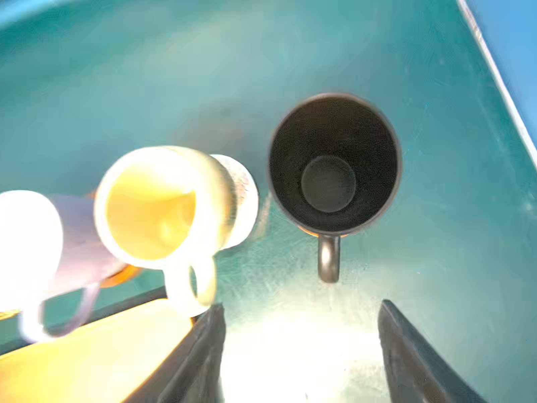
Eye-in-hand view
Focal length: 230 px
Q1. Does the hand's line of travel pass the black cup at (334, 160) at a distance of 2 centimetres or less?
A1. no

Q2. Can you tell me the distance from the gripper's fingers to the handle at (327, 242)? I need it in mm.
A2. 66 millimetres

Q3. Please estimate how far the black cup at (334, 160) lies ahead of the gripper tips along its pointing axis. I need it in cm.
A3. 16.8 centimetres

